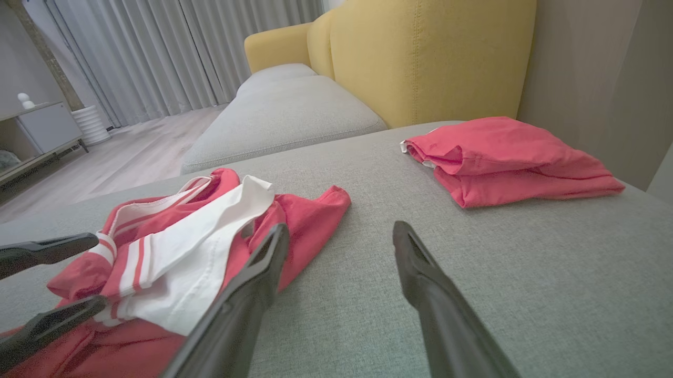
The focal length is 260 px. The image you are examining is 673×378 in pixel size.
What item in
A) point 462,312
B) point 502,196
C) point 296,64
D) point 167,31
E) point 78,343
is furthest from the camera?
point 167,31

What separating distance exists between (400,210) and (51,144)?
9.871 feet

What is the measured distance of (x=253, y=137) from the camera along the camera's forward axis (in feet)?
2.107

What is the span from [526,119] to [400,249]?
0.732 m

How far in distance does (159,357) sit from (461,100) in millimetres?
676

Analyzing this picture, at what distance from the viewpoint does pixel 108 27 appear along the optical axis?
2.688m

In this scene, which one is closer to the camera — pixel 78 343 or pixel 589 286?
pixel 78 343

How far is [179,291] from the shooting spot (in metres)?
0.162

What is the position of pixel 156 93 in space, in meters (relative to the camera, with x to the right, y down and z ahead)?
(-2.209, -1.423, 3.106)

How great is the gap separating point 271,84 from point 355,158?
1.120 metres

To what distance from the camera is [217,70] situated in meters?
3.104

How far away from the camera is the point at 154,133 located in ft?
8.270

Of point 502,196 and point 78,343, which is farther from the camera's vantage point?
point 502,196

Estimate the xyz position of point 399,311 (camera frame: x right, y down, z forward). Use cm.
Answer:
(4.3, 7.1, 17.9)

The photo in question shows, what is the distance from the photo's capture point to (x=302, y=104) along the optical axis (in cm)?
80.2

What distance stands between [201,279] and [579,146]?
2.403 ft

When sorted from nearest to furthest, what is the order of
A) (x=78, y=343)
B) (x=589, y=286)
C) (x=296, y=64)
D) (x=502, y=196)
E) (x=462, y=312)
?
(x=462, y=312)
(x=78, y=343)
(x=589, y=286)
(x=502, y=196)
(x=296, y=64)

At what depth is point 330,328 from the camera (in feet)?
0.575

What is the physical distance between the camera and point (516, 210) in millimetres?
239

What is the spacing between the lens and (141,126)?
2915mm

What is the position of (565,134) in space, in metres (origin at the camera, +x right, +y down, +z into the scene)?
(0.504, -0.166, 0.555)

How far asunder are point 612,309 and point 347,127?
1.862 ft

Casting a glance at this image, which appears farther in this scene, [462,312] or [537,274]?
[537,274]
